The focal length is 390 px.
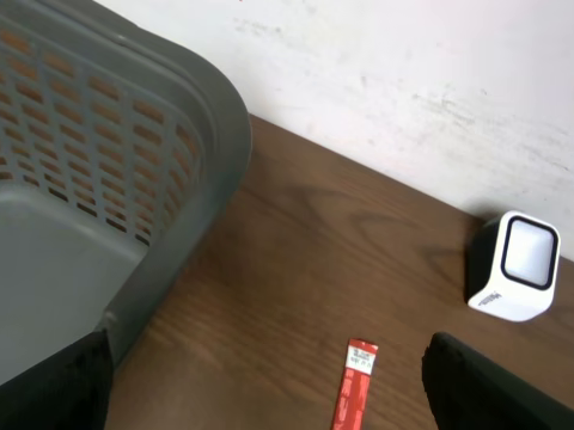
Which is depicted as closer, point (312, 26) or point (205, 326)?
point (205, 326)

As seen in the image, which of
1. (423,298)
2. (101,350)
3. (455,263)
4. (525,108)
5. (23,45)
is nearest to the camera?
(101,350)

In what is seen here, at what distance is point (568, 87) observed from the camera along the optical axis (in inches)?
16.80

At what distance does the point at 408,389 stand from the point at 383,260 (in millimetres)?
161

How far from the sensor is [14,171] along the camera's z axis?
0.394 meters

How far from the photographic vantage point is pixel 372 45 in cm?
45.9

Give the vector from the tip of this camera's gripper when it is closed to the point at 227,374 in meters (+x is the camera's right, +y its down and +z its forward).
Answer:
(-0.058, 0.136, 0.315)

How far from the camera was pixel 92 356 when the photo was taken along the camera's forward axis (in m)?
0.082

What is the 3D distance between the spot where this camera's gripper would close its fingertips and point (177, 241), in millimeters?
91

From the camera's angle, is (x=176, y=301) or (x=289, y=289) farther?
(x=289, y=289)

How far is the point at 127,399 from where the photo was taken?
1.224ft

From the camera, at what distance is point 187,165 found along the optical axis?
0.907ft

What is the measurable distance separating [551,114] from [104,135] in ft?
1.565

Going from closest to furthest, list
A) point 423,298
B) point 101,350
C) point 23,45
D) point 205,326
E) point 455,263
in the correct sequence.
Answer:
point 101,350 < point 23,45 < point 205,326 < point 423,298 < point 455,263

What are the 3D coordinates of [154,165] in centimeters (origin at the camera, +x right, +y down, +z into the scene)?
(-10.3, -3.9, 29.8)

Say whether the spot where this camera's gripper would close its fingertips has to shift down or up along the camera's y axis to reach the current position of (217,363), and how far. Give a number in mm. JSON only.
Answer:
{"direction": "down", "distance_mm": 126}

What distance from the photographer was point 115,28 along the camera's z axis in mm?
232

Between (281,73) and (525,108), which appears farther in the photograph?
(281,73)

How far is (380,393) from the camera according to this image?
17.51 inches

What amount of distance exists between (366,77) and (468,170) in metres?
0.200

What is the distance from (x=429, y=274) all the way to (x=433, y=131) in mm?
193

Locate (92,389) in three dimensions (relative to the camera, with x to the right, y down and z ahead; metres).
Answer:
(-0.043, 0.039, 0.083)

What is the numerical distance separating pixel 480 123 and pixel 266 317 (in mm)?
356

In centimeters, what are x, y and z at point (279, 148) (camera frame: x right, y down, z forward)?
(-1.2, -9.8, 57.8)

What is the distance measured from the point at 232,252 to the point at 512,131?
1.233 feet

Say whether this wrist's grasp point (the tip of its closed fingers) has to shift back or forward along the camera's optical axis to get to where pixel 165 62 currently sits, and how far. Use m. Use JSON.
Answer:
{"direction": "forward", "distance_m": 0.137}

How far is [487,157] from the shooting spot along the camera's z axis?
529 mm
